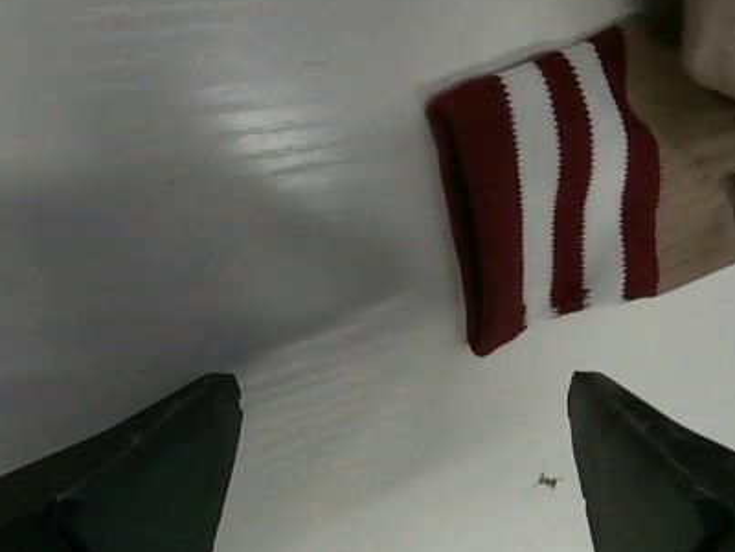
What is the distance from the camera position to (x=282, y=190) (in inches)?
5.60

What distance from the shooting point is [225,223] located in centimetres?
13.9

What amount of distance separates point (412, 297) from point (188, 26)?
0.078 m

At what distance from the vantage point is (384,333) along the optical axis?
0.559 feet

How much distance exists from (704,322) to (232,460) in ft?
0.596

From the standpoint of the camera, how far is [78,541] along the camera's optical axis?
85mm

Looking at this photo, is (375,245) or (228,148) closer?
(228,148)

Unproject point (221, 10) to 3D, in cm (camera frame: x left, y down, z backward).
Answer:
(2.4, -4.4, -12.4)

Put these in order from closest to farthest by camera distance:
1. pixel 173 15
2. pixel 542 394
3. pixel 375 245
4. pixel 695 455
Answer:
pixel 695 455 < pixel 173 15 < pixel 375 245 < pixel 542 394

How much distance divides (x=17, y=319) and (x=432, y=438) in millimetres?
109

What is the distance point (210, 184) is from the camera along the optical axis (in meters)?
0.135

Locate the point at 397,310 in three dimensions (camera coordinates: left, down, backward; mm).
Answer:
(-7, 8, -170)

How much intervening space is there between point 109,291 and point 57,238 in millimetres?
13

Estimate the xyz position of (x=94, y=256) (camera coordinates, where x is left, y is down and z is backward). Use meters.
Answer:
(0.047, -0.003, -0.128)

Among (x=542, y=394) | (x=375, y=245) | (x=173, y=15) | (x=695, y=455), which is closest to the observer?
(x=695, y=455)

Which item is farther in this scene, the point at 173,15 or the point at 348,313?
the point at 348,313

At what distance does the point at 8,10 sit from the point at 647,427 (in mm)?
111

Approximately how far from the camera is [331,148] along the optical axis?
145mm

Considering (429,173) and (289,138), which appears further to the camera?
(429,173)

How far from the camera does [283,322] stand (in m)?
0.154

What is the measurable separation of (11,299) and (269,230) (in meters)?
0.046

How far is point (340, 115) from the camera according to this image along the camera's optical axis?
0.143 metres

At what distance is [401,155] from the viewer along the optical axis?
0.505ft
